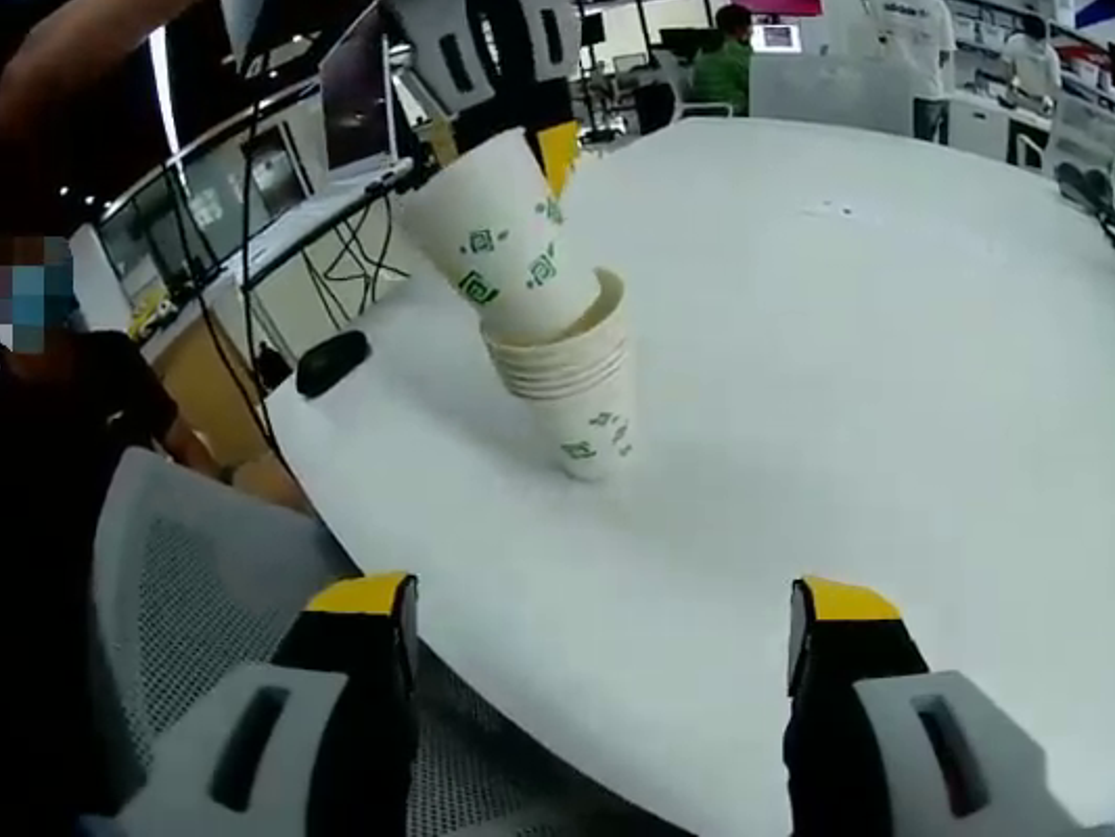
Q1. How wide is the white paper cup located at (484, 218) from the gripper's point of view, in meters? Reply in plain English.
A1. The real-world width of the white paper cup located at (484, 218) is close to 0.055 meters.

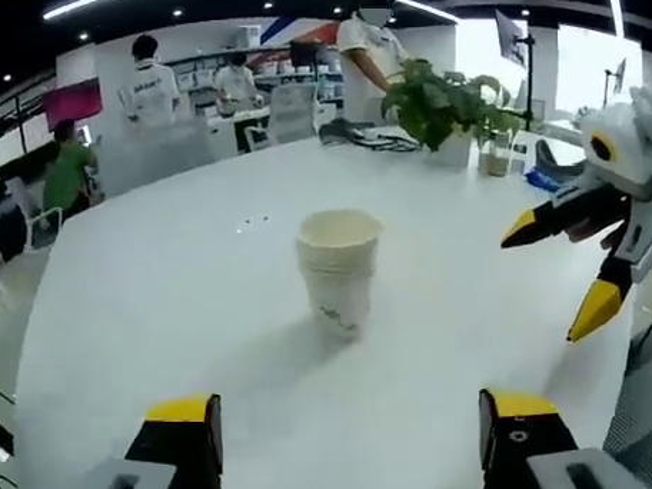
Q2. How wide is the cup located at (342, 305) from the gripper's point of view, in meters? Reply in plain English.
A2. The real-world width of the cup located at (342, 305) is close to 0.061 meters.

